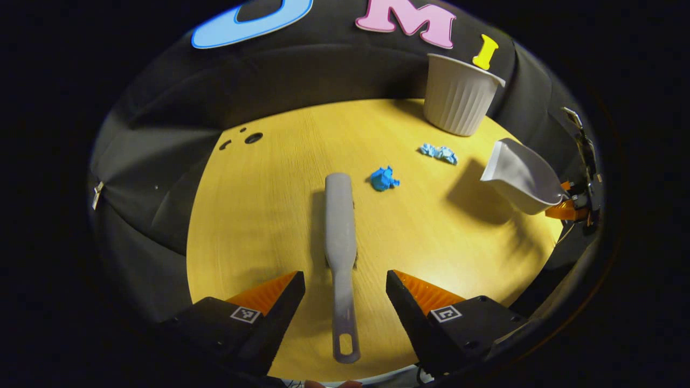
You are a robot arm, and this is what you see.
How far is the surface at (428,195) from where the picture was taken?
=> around 0.271 m
From the camera's point of view, which is nearer: the surface at (230,160) or the surface at (344,285)?
=> the surface at (344,285)
Which one is more in the foreground, the surface at (268,203) or the surface at (370,144)?
=> the surface at (268,203)
Checking: how far is the surface at (455,186) from my camera right now?
=> around 0.281 m
How far away does the surface at (417,161) sit from the point where this was shot?
=> around 0.323 m
